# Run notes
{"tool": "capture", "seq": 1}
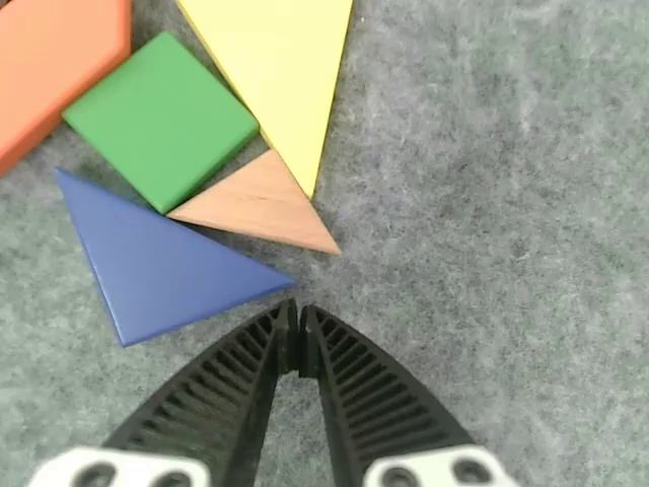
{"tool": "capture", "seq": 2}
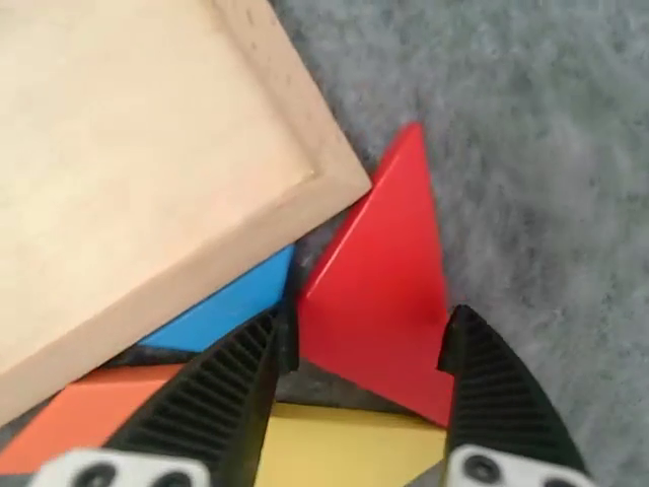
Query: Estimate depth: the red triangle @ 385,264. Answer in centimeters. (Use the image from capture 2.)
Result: 12.6 cm.
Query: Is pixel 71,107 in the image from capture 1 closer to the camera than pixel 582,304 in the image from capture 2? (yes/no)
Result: Yes.
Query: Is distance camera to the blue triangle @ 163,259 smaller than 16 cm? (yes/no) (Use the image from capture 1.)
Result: Yes.
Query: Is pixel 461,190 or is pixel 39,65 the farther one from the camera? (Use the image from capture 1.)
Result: Pixel 461,190.
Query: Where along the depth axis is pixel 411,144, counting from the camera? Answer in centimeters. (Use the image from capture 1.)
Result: 14.3 cm.
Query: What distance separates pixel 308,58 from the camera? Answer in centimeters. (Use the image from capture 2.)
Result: 11.6 cm.
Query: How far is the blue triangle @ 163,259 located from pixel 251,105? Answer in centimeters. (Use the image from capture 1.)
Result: 4.9 cm.
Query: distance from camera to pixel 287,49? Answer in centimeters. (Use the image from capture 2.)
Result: 10.7 cm.
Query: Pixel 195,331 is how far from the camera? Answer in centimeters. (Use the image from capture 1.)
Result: 13.0 cm.
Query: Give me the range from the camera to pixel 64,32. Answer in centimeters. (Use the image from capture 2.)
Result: 10.2 cm.
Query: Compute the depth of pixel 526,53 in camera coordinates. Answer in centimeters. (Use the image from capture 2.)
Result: 12.8 cm.
